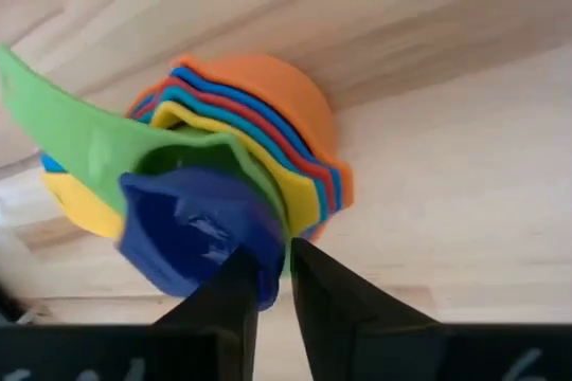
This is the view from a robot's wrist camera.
[INFO] the green cup @ 101,143 lateral side vs the fingertips: Left.
[INFO] TCP line-up move for the dark blue cup @ 193,233: 28 mm to the left, 3 mm up.
[INFO] the green cup @ 101,143 depth from viewpoint: 117 mm.
[INFO] wrist image vertical delta from the tool axis to the green cup @ 101,143: 30 mm up.
